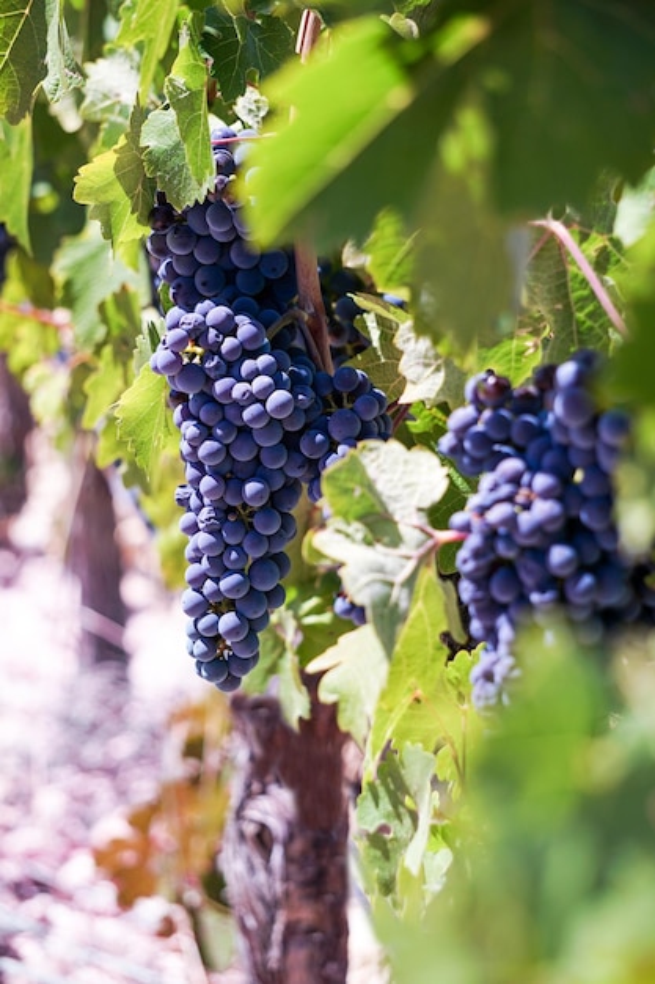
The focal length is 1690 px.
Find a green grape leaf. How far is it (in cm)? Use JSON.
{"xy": [336, 140], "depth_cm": 52.9}
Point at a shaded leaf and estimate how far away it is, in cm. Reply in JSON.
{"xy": [380, 527], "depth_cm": 64.0}
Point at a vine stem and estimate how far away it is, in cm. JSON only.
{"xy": [305, 249], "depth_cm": 77.9}
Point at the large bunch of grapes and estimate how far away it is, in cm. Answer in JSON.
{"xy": [242, 412], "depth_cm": 73.5}
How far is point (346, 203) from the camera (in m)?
0.53
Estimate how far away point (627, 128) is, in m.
0.53
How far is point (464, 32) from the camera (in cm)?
54.0
